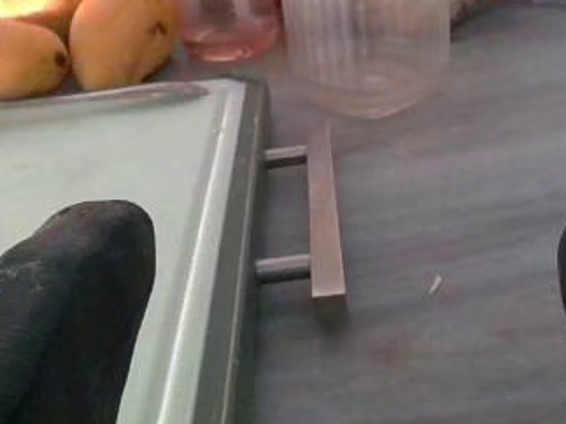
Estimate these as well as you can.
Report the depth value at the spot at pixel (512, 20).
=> Roughly 46.7 centimeters
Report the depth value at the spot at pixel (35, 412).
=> Roughly 6.4 centimeters
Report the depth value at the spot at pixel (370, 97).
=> Roughly 35.9 centimeters
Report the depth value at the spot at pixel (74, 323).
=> Roughly 7.3 centimeters
